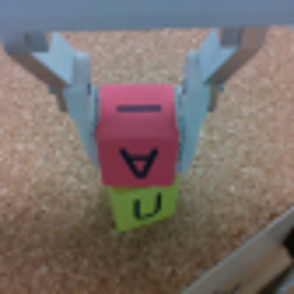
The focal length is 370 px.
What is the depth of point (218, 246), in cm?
19.8
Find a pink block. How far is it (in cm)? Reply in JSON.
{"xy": [138, 134], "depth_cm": 16.0}
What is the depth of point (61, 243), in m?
0.197
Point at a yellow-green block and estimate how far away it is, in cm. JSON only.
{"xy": [131, 208], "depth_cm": 18.8}
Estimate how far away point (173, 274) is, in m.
0.187
